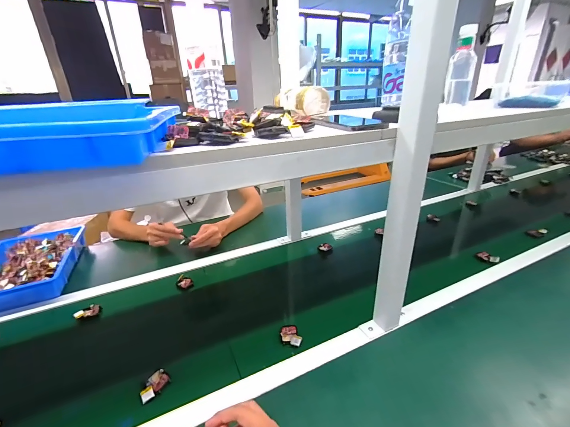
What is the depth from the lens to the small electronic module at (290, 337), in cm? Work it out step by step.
Edge pixels: (280, 337), (302, 337)
Physical size across the line of sight ~ 4.7 cm
Apparent size = 302 - 280 = 22 px
Focal length ~ 270 px
Depth = focal length * physical size / apparent size = 270 * 4.7 / 22 = 57.7 cm
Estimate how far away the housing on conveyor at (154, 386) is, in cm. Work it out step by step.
Edge pixels: (167, 372), (141, 402)
Physical size across the line of sight ~ 7.2 cm
Apparent size = sqrt((167 - 141)**2 + (402 - 372)**2) = 40 px
Depth = focal length * physical size / apparent size = 270 * 7.2 / 40 = 48.6 cm
